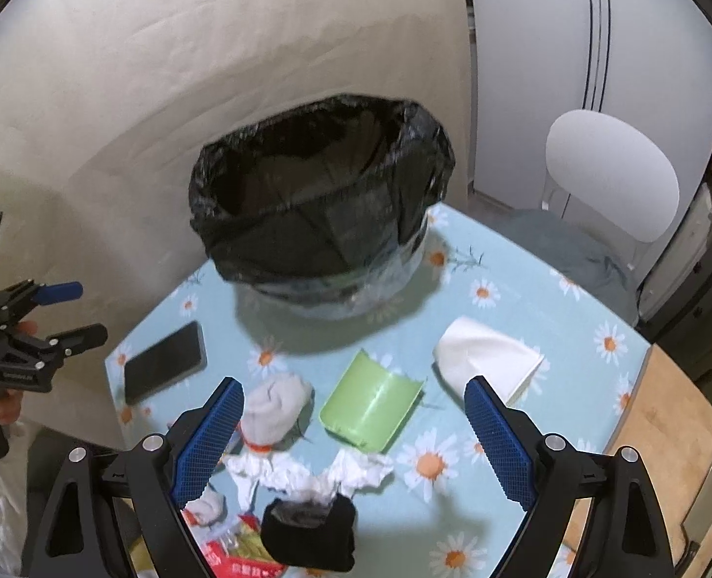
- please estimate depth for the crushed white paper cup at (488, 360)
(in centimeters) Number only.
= 24.3
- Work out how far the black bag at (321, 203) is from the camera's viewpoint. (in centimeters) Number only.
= 19.4
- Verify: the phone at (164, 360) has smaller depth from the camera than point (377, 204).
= no
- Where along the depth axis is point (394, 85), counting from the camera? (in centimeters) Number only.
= 55.9
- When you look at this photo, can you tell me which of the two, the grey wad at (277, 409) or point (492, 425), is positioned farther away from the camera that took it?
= grey wad at (277, 409)
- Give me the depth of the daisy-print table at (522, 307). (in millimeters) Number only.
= 318
